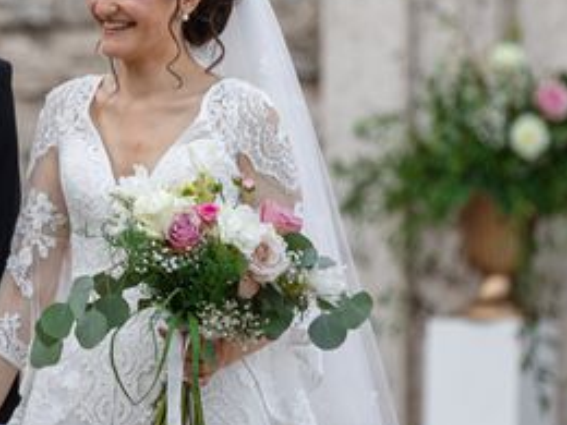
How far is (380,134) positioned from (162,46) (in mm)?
4084

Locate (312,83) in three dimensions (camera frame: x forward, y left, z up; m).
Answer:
(11.48, -0.08, 0.37)

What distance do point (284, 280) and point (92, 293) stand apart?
0.37m

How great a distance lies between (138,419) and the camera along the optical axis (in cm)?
711

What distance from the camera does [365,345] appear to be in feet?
25.5

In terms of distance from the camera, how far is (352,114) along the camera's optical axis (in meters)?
11.3

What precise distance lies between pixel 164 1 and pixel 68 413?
75 centimetres

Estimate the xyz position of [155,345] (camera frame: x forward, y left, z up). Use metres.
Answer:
(7.12, 0.22, -0.23)

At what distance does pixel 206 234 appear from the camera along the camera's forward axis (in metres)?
6.73

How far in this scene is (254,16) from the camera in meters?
7.60

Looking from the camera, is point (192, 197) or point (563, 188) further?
point (563, 188)

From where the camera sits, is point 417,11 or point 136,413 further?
point 417,11

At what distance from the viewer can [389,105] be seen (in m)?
11.3

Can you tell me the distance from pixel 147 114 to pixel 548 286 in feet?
14.0

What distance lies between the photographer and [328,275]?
22.9 feet

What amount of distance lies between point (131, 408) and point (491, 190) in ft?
13.0

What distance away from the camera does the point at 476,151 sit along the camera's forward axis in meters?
11.0

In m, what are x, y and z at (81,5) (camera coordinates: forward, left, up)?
(11.68, 0.58, 0.60)

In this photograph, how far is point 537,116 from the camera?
1093 centimetres

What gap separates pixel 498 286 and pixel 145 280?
14.0 feet
